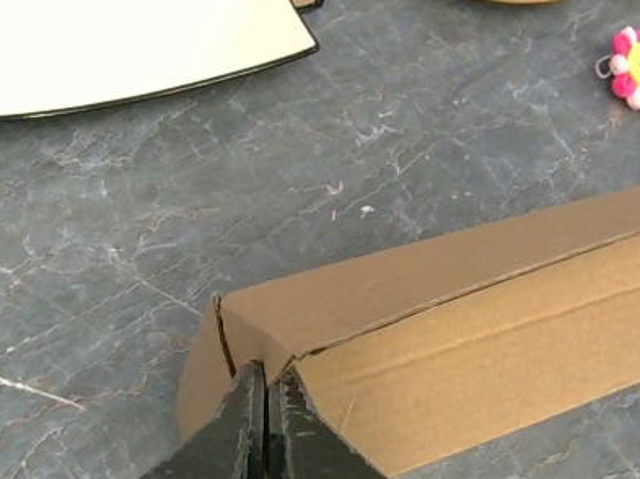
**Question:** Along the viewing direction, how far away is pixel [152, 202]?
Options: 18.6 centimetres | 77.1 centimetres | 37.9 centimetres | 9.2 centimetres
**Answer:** 37.9 centimetres

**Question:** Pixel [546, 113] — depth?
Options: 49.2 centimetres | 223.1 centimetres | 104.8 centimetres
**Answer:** 49.2 centimetres

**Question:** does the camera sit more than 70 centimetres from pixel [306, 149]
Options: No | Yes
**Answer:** No

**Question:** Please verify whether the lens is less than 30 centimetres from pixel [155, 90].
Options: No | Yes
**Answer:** No

